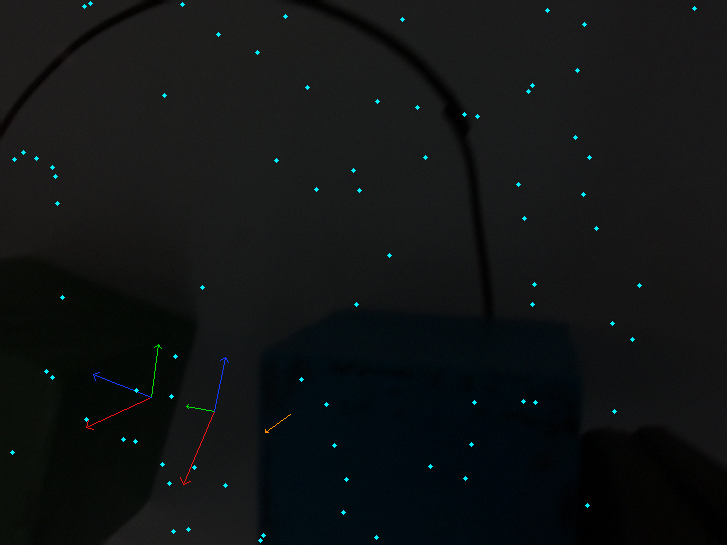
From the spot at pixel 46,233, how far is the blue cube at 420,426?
12 centimetres
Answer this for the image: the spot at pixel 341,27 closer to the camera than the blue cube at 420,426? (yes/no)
No
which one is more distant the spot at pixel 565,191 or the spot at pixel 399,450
The spot at pixel 565,191
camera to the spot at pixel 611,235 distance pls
14 centimetres
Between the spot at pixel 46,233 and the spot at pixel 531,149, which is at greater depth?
The spot at pixel 46,233
